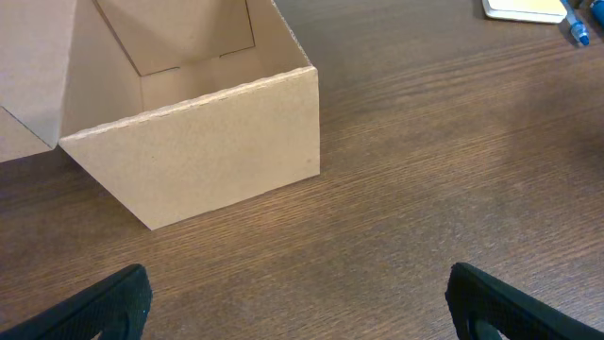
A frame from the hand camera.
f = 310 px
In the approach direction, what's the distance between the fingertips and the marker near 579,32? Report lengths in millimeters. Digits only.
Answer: 291
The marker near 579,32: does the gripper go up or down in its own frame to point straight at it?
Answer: up
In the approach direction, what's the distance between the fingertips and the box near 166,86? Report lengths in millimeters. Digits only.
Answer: 249
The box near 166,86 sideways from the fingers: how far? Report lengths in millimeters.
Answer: 140 left
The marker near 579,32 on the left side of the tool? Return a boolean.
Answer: False
